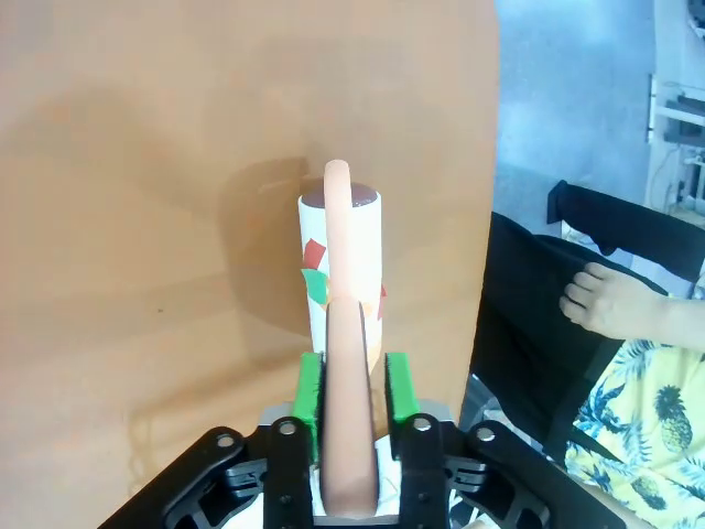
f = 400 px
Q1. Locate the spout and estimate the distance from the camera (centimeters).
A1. I can't tell, because I don't see any spout.

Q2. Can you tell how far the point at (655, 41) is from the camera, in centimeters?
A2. 190.5 centimetres

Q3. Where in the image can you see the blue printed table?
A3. I can't tell, because I don't see any blue printed table.

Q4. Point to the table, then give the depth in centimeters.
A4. (165, 165), 17.8 centimetres

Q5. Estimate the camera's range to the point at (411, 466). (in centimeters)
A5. 8.8 centimetres

